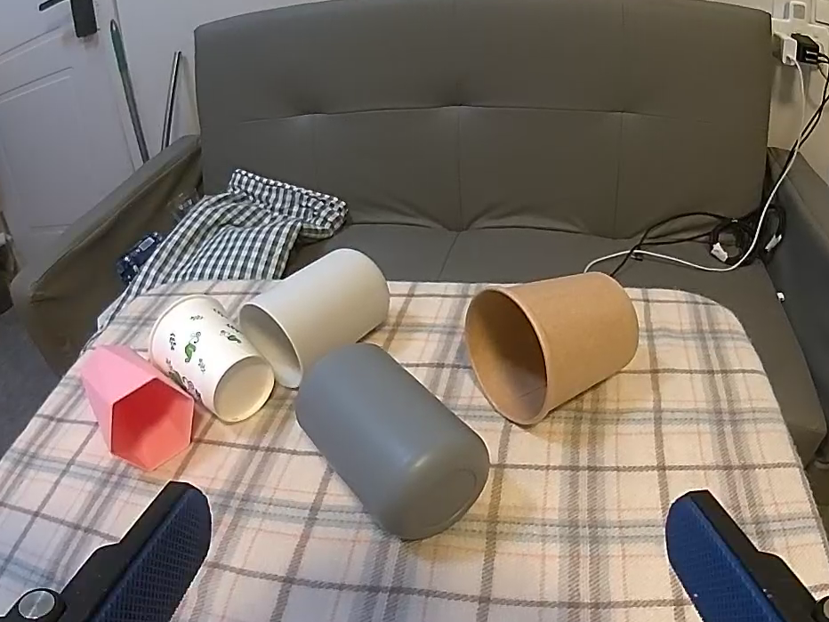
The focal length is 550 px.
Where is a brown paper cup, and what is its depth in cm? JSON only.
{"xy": [553, 343], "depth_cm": 30.5}
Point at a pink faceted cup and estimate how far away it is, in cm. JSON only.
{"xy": [135, 406], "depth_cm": 31.0}
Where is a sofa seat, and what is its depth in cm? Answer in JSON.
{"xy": [700, 249], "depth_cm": 90.3}
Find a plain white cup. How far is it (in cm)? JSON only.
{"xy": [317, 311], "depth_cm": 37.3}
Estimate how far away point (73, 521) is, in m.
0.290
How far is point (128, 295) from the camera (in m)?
0.829
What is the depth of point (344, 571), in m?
0.270
